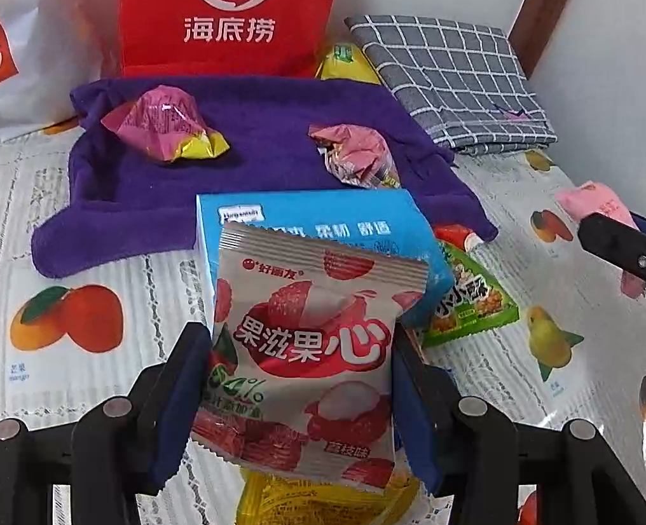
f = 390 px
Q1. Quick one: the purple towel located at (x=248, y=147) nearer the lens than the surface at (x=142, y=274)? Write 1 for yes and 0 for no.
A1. 0

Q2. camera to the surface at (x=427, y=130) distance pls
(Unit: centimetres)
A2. About 42.0 cm.

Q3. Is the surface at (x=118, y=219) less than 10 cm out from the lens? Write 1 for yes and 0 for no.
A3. 0

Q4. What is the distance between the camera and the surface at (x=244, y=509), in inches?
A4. Maybe 5.8 in.

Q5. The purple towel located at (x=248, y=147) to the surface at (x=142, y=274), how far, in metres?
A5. Roughly 0.169 m.

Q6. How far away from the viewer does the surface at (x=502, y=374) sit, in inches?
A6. Close to 10.8 in.

